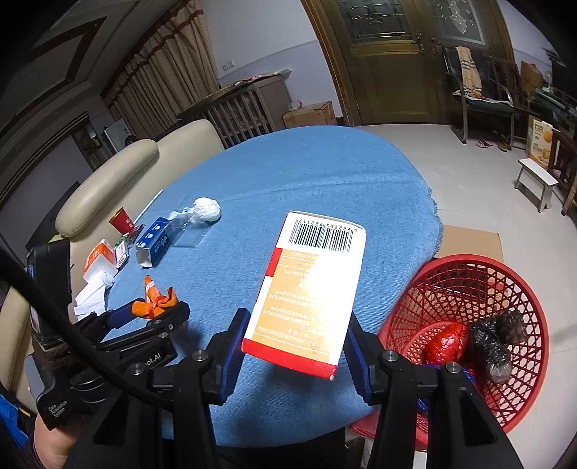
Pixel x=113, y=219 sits 0.5 m from the camera.
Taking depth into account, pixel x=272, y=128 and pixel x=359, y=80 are 1.1 m apart.
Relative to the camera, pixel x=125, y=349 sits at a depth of 0.1 m.
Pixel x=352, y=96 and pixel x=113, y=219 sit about 2.5 m from each other.
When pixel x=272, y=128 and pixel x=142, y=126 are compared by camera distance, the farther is pixel x=142, y=126.
